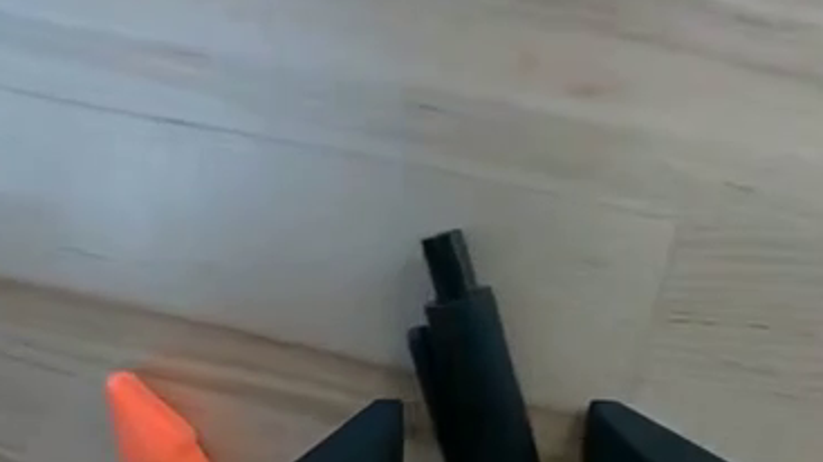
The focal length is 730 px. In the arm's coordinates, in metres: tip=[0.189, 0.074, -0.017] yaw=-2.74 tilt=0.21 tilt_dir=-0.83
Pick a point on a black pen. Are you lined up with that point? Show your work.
Black pen: at (483, 440)
Spot straight below the gripper: (509, 438)
Offset right in the image ≈ -0.004 m
Offset up in the image ≈ 0.002 m
Image right, in the arm's axes = (cos(yaw), sin(yaw)) = (cos(-2.74), sin(-2.74)) = (-0.920, -0.391)
Image up, in the arm's axes = (-sin(yaw), cos(yaw)) = (0.391, -0.920)
Move = offset right * image right + offset up * image up = -0.004 * (-0.920, -0.391) + 0.002 * (0.391, -0.920) = (0.004, 0.000) m
New position = tip + move = (0.189, 0.074) + (0.004, 0.000) = (0.193, 0.074) m
Distance to move = sqrt(0.004^2 + 0.000^2) = 0.004 m
Lined up (within 0.02 m)? 0.004 < 0.02, so yes
